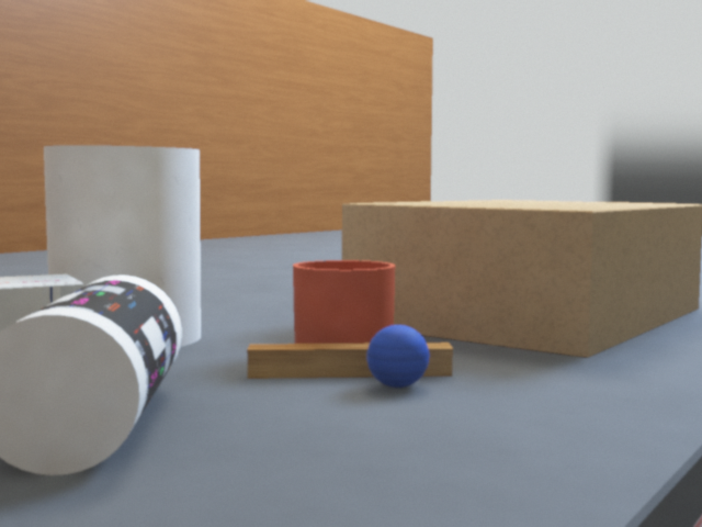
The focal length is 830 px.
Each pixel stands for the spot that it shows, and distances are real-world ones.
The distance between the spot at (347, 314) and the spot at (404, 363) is 70 mm.
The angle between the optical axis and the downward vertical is 84 deg.
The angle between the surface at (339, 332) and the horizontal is 88 deg.
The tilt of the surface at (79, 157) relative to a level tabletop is 90 deg.
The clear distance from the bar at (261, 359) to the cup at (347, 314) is 11 mm.
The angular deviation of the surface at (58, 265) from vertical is 0 deg.
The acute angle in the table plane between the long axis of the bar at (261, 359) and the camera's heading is 89 deg.
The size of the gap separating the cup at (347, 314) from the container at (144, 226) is 75 mm.
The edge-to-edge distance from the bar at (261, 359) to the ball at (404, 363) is 6 mm.
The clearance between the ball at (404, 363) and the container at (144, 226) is 152 mm.
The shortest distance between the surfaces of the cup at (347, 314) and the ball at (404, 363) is 36 mm.
